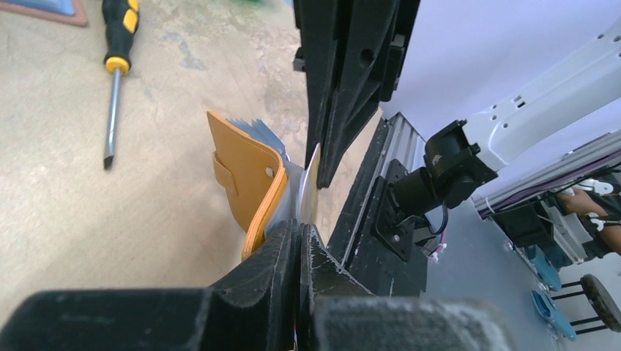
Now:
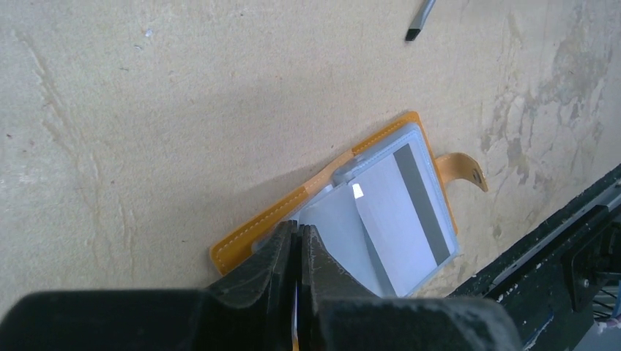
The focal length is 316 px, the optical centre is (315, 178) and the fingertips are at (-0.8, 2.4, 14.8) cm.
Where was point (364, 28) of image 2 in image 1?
[49, 183]
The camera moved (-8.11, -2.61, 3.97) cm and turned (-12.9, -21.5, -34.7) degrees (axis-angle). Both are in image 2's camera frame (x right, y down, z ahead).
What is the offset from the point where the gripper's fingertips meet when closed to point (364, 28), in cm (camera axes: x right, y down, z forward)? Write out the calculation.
In image 1: (49, 183)
Lens distortion: small
Without the rotation = (49, 183) rotated by (12.9, 21.5, 34.7) degrees = (249, 18)
Shift in x = 249 − 364 = -115 px
Pixels from centre = 249 − 315 = -66 px
Depth = (focal length × move right − pixels from centre × move ahead) ÷ shift = (316 × (-8.11) − (-66) × 3.97) ÷ (-115) = (-2562.76 − (-262.02)) ÷ (-115) = -2300.74 ÷ (-115) = 20.0 cm
Right of the camera = (x − centre x) × depth ÷ focal length = (364 − 315) × 20.0 ÷ 316 = 3.1 cm
Down from the camera = (y − centre y) × depth ÷ focal length = (28 − 178) × 20.0 ÷ 316 = -9.5 cm
From the fingertips = (right, down, depth) − fingertips = (3.1, -9.5, 20.0) − (-0.8, 2.4, 14.8) = (3.9, -11.9, 5.2) cm
Is that point where the fingertips would close? no
